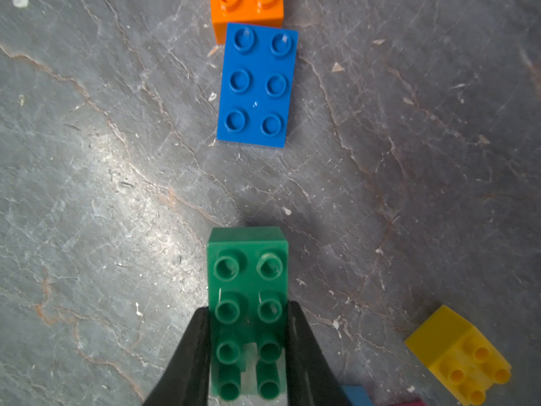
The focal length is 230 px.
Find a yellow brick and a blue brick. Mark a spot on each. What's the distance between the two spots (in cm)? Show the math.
Yellow brick: pixel (449, 345), depth ≈ 12.0 cm
Blue brick: pixel (259, 48), depth ≈ 10.1 cm
Offset across the image ≈ 16.9 cm
Depth offset = 12.0 − 10.1 = 1.9 cm
Total distance = √(offset across the image² + depth offset²) = √(16.9² + 1.9²) = 17.0 cm
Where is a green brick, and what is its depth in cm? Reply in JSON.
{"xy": [248, 251], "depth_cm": 8.6}
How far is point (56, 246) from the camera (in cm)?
13.1
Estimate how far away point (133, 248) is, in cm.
13.1
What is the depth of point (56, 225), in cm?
12.9
